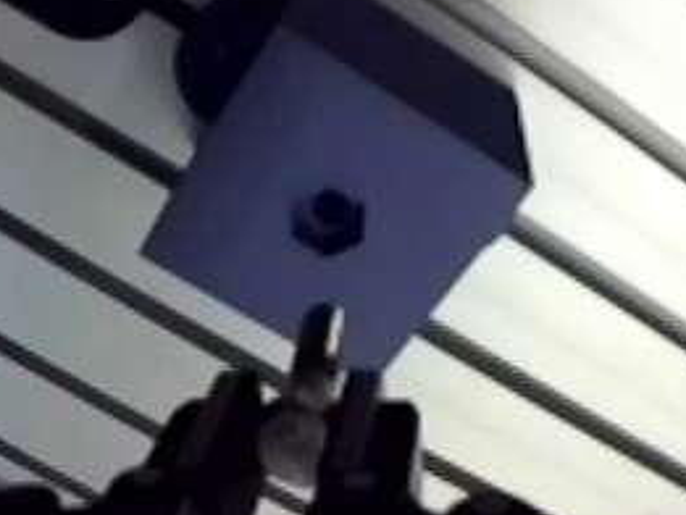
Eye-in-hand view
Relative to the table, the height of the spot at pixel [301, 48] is 7 cm.
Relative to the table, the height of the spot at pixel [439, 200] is 7 cm.
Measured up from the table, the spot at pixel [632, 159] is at 0 cm.
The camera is 30 cm above the table.
